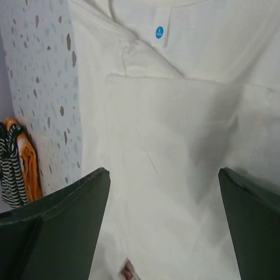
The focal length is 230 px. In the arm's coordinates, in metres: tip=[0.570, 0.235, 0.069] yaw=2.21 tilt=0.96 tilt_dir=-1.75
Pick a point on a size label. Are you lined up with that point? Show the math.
Size label: at (159, 31)
Where the gripper would land if it went straight down: (199, 158)
Error right in the image ≈ -0.038 m
Error up in the image ≈ 0.095 m
Image right, in the arm's axes = (cos(yaw), sin(yaw)) = (cos(2.21), sin(2.21)) = (-0.597, 0.803)
Image up, in the arm's axes = (-sin(yaw), cos(yaw)) = (-0.803, -0.597)
Move = error right · image right + error up · image up = -0.038 · (-0.597, 0.803) + 0.095 · (-0.803, -0.597) = (-0.054, -0.087) m
New position = tip + move = (0.570, 0.235) + (-0.054, -0.087) = (0.516, 0.148) m
Length of the move = √((-0.054)² + (-0.087)²) = 0.102 m
Lined up (within 0.02 m)? 0.102 ≥ 0.02, so no
